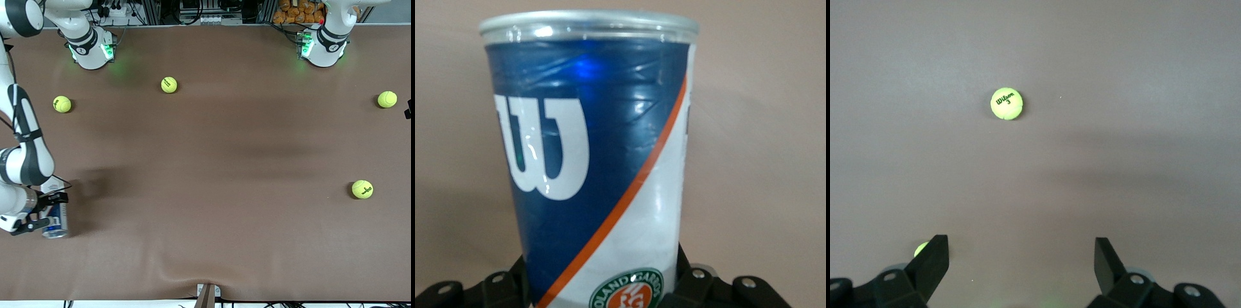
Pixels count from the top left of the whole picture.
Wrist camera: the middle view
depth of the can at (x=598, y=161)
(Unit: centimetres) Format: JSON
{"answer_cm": 8}
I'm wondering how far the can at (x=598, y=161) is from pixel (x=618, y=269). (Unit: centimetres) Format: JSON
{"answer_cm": 4}
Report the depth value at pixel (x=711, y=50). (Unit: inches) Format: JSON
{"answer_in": 7}
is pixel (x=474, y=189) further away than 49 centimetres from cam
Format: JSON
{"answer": false}
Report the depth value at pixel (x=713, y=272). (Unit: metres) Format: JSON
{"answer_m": 0.15}
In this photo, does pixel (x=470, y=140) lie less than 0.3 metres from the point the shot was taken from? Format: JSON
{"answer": true}
